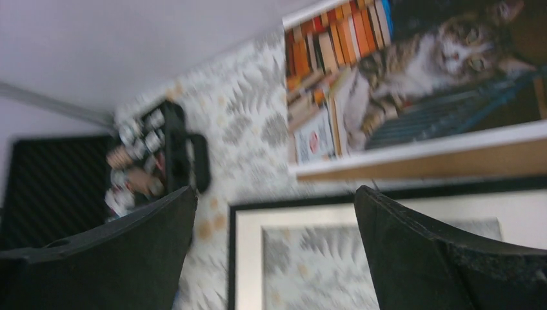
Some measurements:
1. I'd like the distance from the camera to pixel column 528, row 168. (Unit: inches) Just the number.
11.4
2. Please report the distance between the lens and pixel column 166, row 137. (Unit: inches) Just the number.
22.3
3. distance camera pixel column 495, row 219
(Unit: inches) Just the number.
11.7
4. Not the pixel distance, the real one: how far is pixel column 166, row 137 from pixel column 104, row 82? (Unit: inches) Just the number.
10.7
